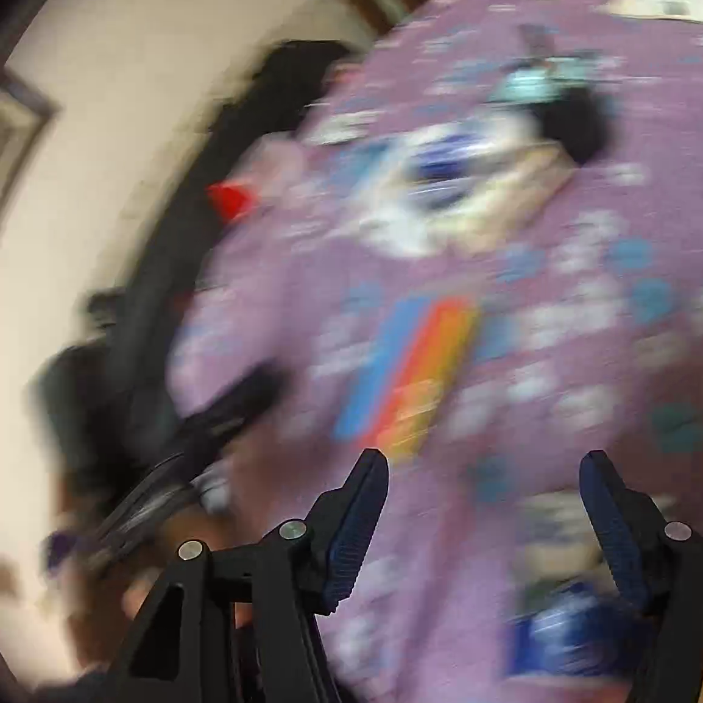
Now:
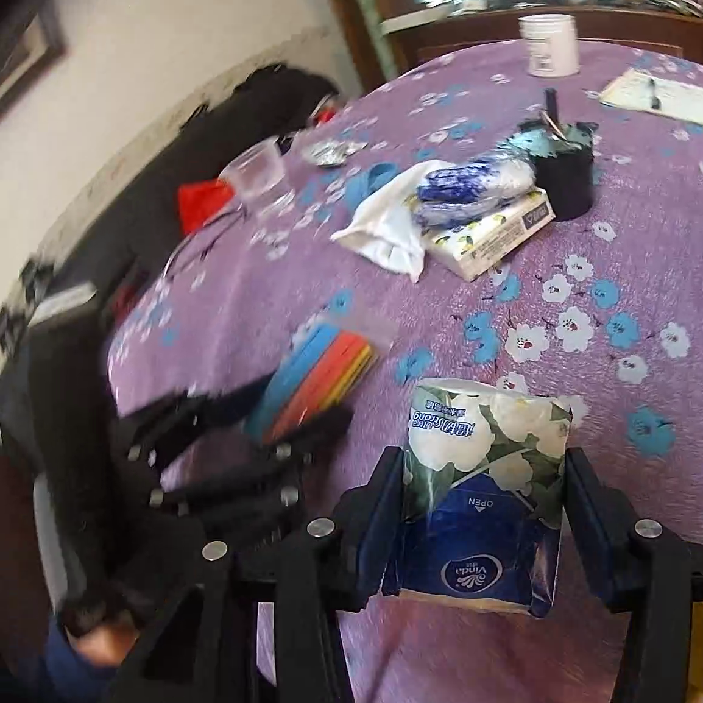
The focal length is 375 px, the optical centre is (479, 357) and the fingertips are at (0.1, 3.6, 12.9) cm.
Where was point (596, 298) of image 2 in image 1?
[620, 263]
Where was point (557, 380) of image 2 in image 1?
[575, 369]
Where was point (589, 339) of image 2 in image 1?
[612, 315]
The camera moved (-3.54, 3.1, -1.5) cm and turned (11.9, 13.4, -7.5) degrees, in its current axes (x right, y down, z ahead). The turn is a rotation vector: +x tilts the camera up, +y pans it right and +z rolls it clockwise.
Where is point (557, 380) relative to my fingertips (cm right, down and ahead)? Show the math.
Match in image 1: (575, 369)
Lens distortion: small
Corrected for the turn = (575, 369) rotated by (-11.9, -13.4, 7.5) degrees = (479, 454)
Parallax in x = 479 − 557 = -78 px
Pixels from centre = 479 − 479 = 0 px
Depth = (focal length × move right − pixels from centre × move ahead) / parallax = (375 × (-3.54) − 0 × (-1.5)) / (-78) = (-1327.5 − 0) / (-78) = -1327.5 / (-78) = 17.0 cm
Right of the camera = (x − centre x) × depth / focal length = (557 − 479) × 17.0 / 375 = 3.5 cm
Down from the camera = (y − centre y) × depth / focal length = (380 − 357) × 17.0 / 375 = 1.0 cm
From the fingertips = (right, down, depth) − fingertips = (3.5, 1.0, 17.0) − (0.1, 3.6, 12.9) = (3.4, -2.6, 4.1) cm
Would closing now pinch that exact spot? no
